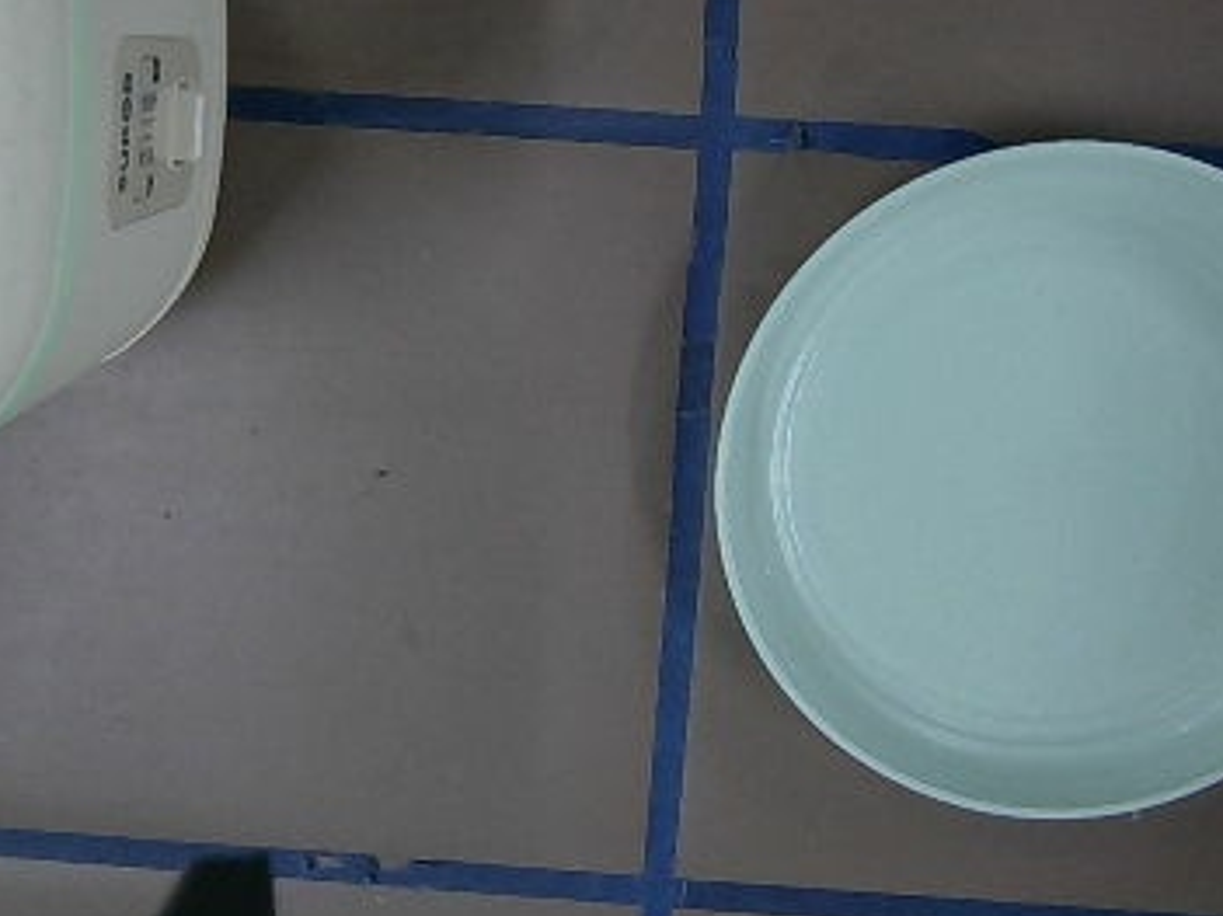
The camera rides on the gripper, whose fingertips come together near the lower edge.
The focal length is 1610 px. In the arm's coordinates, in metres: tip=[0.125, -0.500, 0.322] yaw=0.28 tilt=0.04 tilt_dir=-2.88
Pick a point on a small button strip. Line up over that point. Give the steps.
Small button strip: pixel (155, 123)
Going straight down, the gripper lands at: (720, 386)
Offset right in the picture ≈ -0.135 m
Offset up in the picture ≈ 0.080 m
Picture right, in the arm's axes = (cos(yaw), sin(yaw)) = (cos(0.28), sin(0.28)) = (0.961, 0.276)
Picture up, in the arm's axes = (-sin(yaw), cos(yaw)) = (-0.276, 0.961)
Move = offset right × picture right + offset up × picture up = -0.135 × (0.961, 0.276) + 0.080 × (-0.276, 0.961) = (-0.152, 0.040) m
New position = tip + move = (0.125, -0.500) + (-0.152, 0.040) = (-0.027, -0.460) m
Distance to move = √((-0.152)² + 0.040²) = 0.157 m
Lined up already (within 0.02 m)? 0.157 ≥ 0.02, so no
